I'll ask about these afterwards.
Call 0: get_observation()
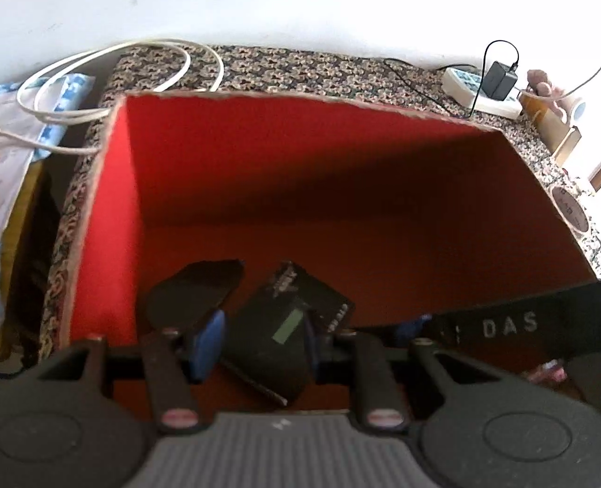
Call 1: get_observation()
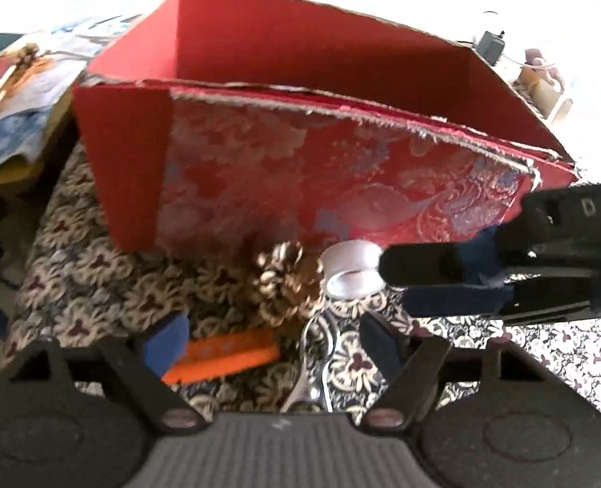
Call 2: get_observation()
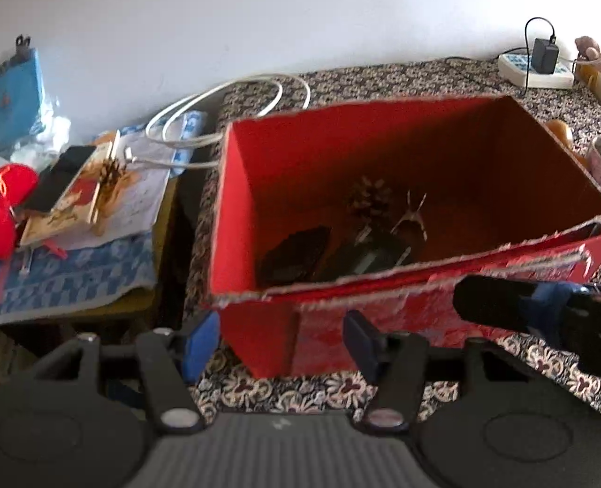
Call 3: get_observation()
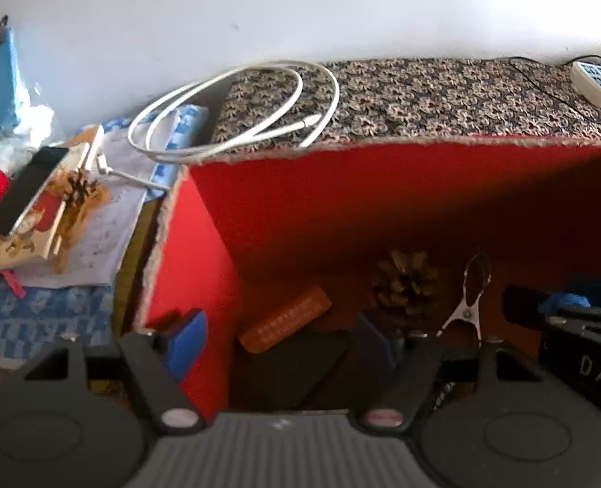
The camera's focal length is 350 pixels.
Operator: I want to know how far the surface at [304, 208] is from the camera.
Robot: 19.5 cm.
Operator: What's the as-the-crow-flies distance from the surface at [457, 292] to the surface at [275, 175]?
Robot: 15.0 cm.
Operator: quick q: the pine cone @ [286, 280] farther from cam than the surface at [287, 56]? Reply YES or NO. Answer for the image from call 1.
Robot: NO.
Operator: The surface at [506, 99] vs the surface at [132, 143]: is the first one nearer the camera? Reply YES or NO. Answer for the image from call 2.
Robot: YES.
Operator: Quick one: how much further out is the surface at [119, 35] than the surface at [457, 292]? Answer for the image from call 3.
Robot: 20.0 cm.
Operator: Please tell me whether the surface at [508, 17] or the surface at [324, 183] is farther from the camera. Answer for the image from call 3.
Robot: The surface at [508, 17].
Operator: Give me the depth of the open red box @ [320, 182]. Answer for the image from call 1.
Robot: 17.0 cm.
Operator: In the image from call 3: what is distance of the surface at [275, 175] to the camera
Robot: 17.5 cm.
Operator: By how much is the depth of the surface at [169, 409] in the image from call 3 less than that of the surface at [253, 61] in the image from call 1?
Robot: 23.2 cm.
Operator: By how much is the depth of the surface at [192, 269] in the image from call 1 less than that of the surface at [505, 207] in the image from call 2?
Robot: 11.0 cm.
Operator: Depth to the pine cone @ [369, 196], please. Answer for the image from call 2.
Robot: 33.2 cm.
